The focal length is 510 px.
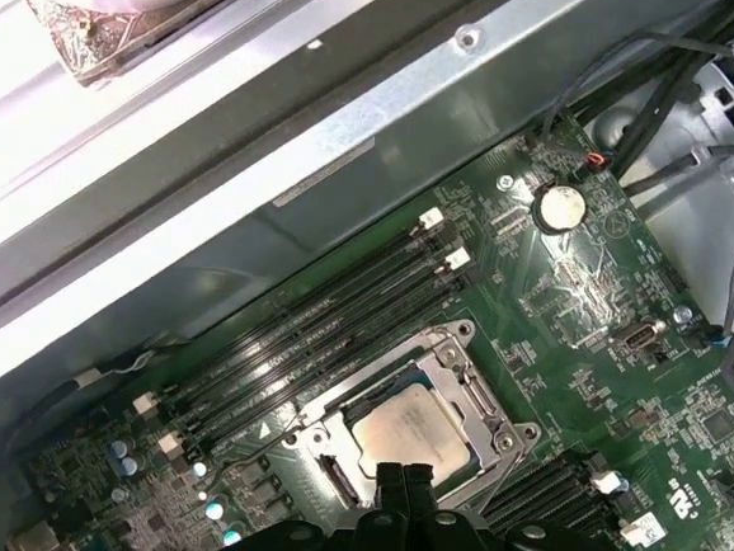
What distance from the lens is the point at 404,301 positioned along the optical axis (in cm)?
22.9

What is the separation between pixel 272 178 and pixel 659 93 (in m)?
0.23

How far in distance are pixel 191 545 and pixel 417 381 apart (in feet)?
0.42

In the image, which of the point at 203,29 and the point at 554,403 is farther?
the point at 203,29

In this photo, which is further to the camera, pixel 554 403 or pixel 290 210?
pixel 554 403

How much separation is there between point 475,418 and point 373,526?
0.397ft

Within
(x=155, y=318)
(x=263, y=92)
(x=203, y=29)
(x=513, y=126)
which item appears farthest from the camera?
(x=203, y=29)

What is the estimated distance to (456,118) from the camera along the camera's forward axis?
0.15 meters

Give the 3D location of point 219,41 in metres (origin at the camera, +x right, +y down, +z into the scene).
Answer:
(-0.077, -0.121, 0.265)

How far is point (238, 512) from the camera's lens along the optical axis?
0.746ft

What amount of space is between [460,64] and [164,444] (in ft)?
0.64

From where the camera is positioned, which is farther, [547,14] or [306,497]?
[306,497]

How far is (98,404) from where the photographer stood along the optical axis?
0.763 ft

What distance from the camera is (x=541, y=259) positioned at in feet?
0.75

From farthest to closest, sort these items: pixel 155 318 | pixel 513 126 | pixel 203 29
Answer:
pixel 203 29 > pixel 513 126 > pixel 155 318

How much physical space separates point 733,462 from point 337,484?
0.591 ft

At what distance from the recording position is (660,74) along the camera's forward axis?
0.802 feet

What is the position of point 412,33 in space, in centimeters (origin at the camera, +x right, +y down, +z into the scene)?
(0.7, -4.0, 8.3)

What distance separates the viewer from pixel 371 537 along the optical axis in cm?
10.3

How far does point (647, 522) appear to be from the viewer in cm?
22.1

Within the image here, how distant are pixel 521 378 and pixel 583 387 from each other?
0.03m

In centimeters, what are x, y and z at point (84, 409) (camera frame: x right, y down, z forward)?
(-13.1, 6.2, 23.2)

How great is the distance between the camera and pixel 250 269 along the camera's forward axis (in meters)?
0.18
